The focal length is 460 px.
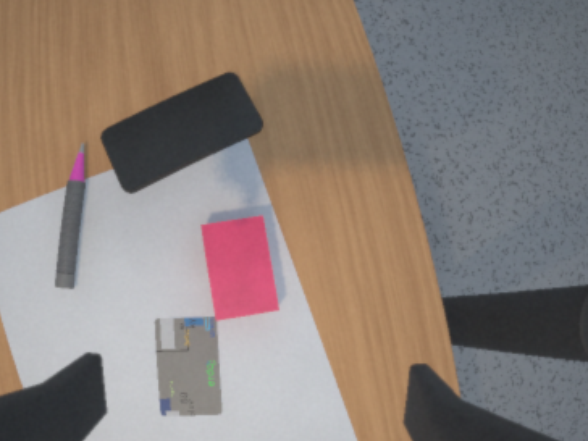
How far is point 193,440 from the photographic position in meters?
0.360

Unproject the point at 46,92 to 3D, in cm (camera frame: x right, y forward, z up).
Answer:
(-24.4, 39.9, 12.9)

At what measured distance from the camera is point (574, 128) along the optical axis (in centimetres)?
120.9

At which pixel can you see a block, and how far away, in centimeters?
(239, 267), 36.2 centimeters

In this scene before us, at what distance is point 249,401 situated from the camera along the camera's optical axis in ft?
1.225

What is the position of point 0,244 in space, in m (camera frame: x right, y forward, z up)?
(-0.271, 0.366, -0.020)

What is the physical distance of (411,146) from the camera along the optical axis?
111.0 centimetres

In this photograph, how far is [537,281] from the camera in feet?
3.590

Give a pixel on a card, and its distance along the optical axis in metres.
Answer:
(188, 365), 0.371 metres

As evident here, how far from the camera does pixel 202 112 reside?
407 mm

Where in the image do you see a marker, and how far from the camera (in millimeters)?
(71, 225), 364 millimeters

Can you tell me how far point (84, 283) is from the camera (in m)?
0.372

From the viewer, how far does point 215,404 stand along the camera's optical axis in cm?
36.8

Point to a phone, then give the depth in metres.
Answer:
(180, 131), 0.401 metres
